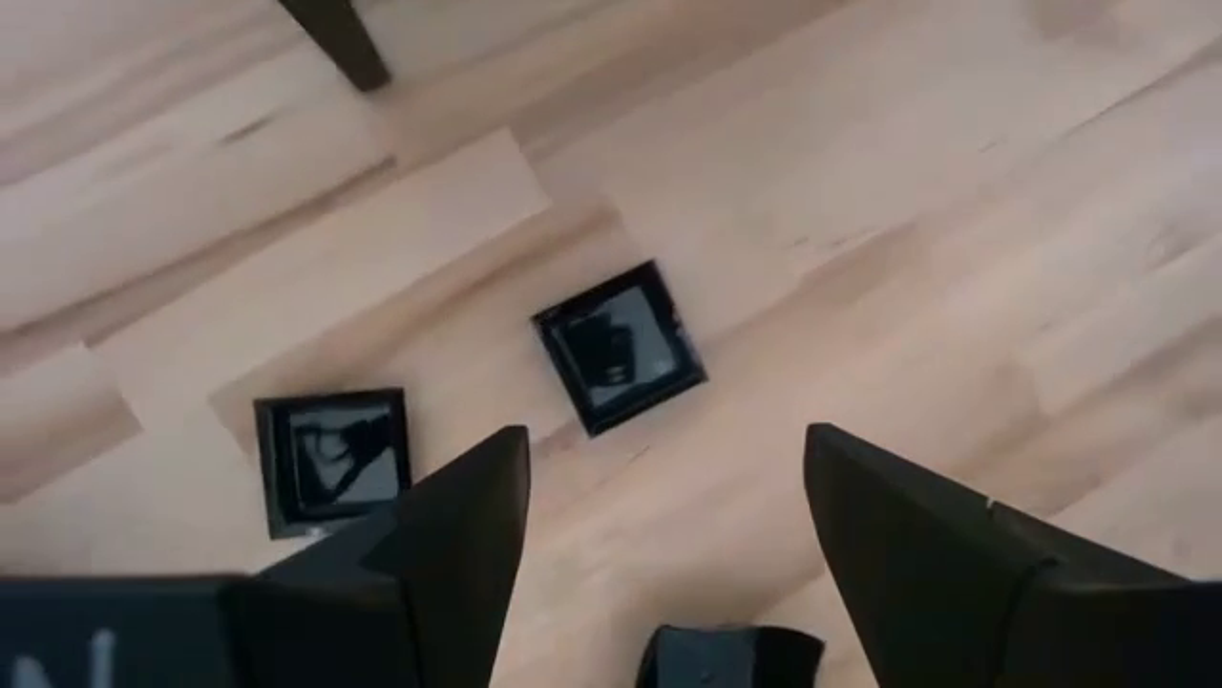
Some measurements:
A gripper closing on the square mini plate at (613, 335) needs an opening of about 5.9 cm.
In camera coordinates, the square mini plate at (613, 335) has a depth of 28.5 cm.
